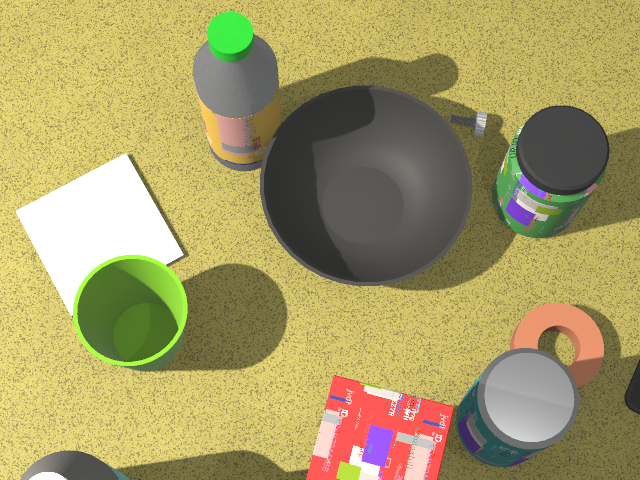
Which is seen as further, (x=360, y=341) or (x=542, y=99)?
(x=542, y=99)

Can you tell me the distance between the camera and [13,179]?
924mm

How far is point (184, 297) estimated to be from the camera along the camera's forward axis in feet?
2.66

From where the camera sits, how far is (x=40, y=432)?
868 mm

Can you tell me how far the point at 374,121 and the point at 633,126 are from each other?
0.21 meters

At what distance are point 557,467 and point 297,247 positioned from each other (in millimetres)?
252

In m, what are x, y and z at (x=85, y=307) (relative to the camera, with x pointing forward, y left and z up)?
(0.822, 0.165, -0.047)

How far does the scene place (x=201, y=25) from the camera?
3.164 ft

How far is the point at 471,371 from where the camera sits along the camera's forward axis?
0.88 meters

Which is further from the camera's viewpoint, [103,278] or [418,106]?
[418,106]

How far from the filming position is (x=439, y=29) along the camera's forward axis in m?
0.96

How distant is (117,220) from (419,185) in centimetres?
23.7

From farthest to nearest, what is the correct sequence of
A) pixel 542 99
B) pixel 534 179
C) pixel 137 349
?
pixel 542 99 > pixel 137 349 > pixel 534 179

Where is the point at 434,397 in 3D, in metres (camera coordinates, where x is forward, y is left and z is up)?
(0.878, -0.086, -0.118)

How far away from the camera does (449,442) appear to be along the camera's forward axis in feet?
2.85

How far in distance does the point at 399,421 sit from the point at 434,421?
0.02 meters

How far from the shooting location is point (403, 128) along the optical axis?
912 millimetres
